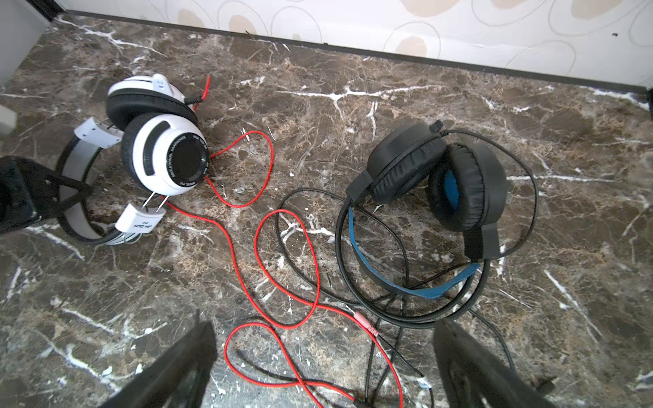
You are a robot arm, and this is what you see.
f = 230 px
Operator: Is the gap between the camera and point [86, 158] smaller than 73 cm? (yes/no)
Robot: yes
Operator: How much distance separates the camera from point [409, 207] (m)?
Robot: Roughly 0.327 m from the viewpoint.
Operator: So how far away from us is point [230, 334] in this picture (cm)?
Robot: The camera is 28.3 cm from point [230, 334].
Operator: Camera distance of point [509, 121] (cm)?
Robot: About 36.3 cm.
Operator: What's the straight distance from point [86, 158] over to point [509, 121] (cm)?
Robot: Roughly 65.7 cm in a straight line.
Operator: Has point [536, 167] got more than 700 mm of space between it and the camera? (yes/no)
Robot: no
